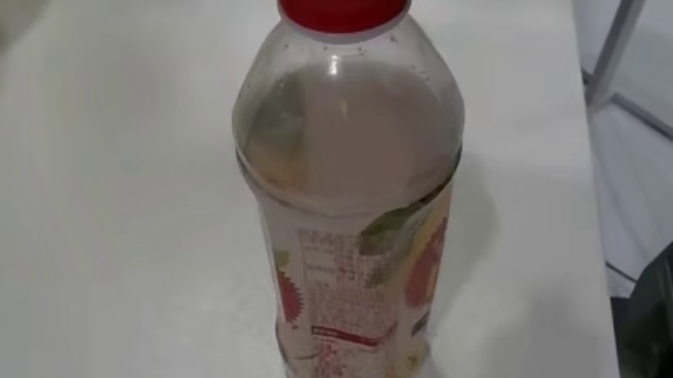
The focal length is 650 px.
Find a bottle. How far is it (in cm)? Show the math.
Pixel: (350, 141)
Edges: (234, 134), (461, 134)
Apparent size = 461 − 234 = 227 px
True size ≈ 6.4 cm
Distance from the camera = focal length × true size / apparent size = 650 × 6.4 / 227 = 18.3 cm
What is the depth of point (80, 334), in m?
0.332
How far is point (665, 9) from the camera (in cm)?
160.1
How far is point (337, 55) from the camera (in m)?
0.156
